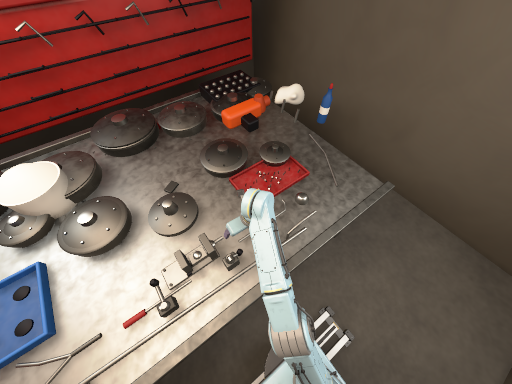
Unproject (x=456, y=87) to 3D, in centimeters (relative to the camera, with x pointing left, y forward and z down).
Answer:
(-153.2, 156.8, -79.8)

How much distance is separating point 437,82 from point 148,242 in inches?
95.77

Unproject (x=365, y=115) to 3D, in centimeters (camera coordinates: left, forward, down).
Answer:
(-121.2, 227.3, -84.7)

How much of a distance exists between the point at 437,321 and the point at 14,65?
3750mm

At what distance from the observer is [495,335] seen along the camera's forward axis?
1.637 meters

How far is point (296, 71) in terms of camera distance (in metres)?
2.761

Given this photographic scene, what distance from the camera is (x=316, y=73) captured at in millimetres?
2521

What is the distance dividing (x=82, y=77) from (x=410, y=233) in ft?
11.029

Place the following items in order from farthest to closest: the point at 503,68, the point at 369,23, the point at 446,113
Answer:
1. the point at 369,23
2. the point at 446,113
3. the point at 503,68

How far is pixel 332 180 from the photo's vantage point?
146.2 centimetres

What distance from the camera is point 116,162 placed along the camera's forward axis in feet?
5.158

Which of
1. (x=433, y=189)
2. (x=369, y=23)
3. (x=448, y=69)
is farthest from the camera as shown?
(x=433, y=189)

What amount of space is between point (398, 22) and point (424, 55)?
1.123ft

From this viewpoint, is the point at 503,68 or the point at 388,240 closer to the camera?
the point at 503,68

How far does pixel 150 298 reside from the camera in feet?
3.409

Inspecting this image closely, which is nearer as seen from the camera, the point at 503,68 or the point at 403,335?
the point at 503,68

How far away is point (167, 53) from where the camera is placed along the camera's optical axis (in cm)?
193.6

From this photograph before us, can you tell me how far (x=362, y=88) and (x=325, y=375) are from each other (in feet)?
7.954

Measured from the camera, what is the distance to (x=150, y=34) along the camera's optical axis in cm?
176.8

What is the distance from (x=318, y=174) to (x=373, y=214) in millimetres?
1199

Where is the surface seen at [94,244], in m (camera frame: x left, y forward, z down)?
(0.872, 1.109, 0.284)

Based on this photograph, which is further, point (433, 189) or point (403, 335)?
point (433, 189)

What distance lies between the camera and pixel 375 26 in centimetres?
179.6
